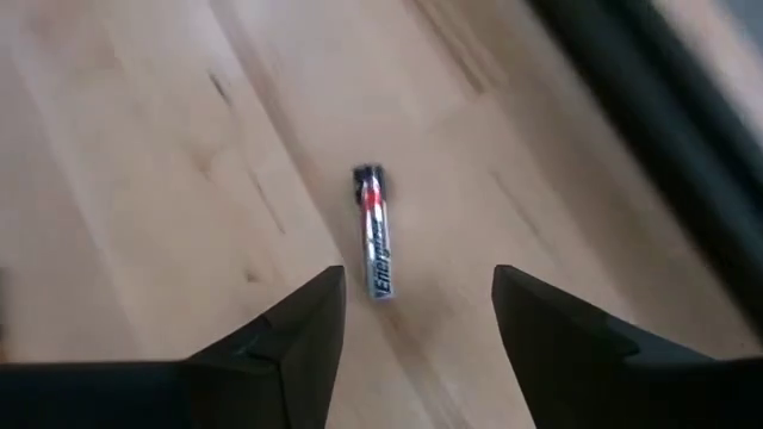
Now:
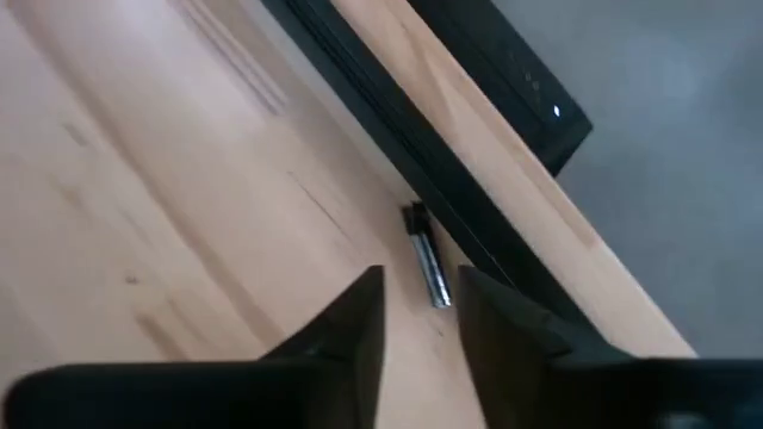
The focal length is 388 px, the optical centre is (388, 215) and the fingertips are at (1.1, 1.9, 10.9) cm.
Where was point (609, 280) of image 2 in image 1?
out of view
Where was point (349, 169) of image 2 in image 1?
[576, 173]
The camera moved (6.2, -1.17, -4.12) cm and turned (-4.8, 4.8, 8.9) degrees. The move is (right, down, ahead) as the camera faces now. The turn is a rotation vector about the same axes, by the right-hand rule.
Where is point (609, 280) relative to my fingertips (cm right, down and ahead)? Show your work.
In image 1: out of view, so can't triangulate
Depth by eye ~ 14.3 cm
Right of the camera = (x - centre x) * depth / focal length = (609 - 388) * 14.3 / 388 = 8.1 cm
Down from the camera = (y - centre y) * depth / focal length = (280 - 215) * 14.3 / 388 = 2.4 cm
From the fingertips = (right, down, depth) - fingertips = (8.1, 2.4, 14.3) - (1.1, 1.9, 10.9) = (7.0, 0.5, 3.4) cm
If I closed now, would that point be between the fingertips? no
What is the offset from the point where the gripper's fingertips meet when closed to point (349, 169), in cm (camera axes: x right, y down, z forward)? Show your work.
In image 1: (576, 173)
Lens distortion: small
With the camera's turn undone = (576, 173) rotated by (4.8, -4.8, -8.9) degrees = (529, 116)
Shift in x = 529 - 349 = 180 px
Pixels from centre = 529 - 388 = 141 px
Depth = (focal length * move right - pixels from centre * move ahead) / shift = (388 * 6.2 - 141 * (-4.12)) / 180 = (2405.6 - (-580.92)) / 180 = 2986.52 / 180 = 16.6 cm
Right of the camera = (x - centre x) * depth / focal length = (349 - 388) * 16.6 / 388 = -1.7 cm
Down from the camera = (y - centre y) * depth / focal length = (169 - 215) * 16.6 / 388 = -2.0 cm
From the fingertips = (right, down, depth) - fingertips = (-1.7, -2.0, 16.6) - (1.1, 1.9, 10.9) = (-2.8, -3.9, 5.7) cm
If I closed now, would that point be between the fingertips? no
